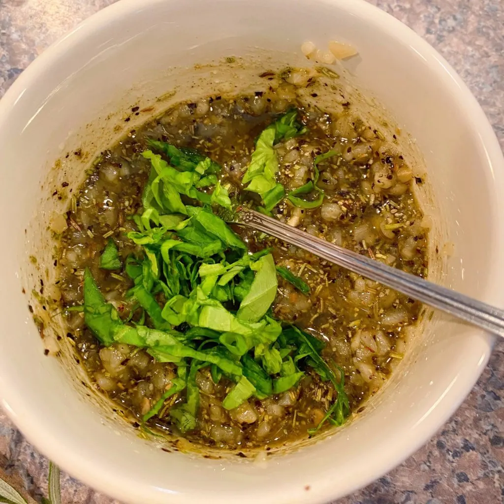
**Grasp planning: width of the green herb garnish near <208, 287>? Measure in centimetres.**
Maybe 5.7 cm.

